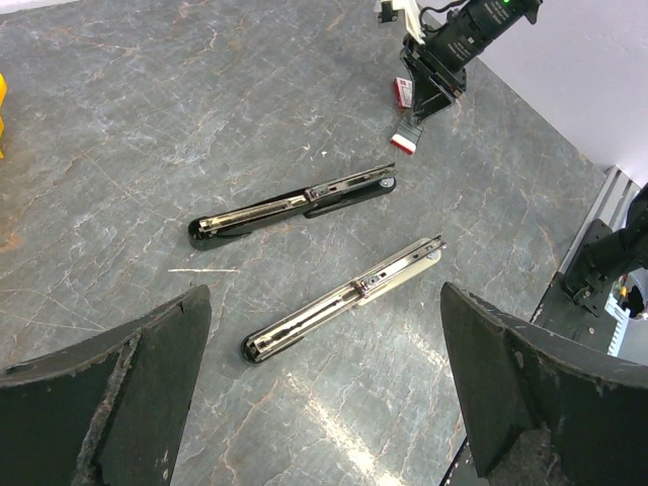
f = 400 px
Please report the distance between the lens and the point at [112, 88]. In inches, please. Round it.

About 18 in.

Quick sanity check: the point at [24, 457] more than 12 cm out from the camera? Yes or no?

No.

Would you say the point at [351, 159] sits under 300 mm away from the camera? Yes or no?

No.

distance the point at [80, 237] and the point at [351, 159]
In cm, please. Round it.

About 34 cm.

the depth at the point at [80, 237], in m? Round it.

About 0.37 m.

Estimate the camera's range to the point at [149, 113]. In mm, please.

About 463 mm.

